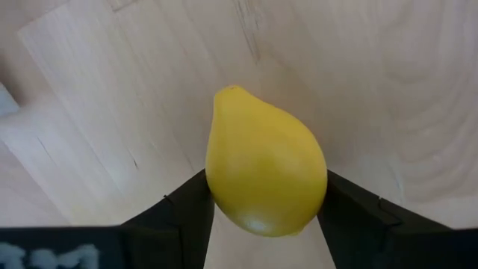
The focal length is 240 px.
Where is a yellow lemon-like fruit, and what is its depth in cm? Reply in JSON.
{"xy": [266, 162], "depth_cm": 7.3}
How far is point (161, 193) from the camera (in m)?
0.131
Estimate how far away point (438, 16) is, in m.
0.083
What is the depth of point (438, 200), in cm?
11.3
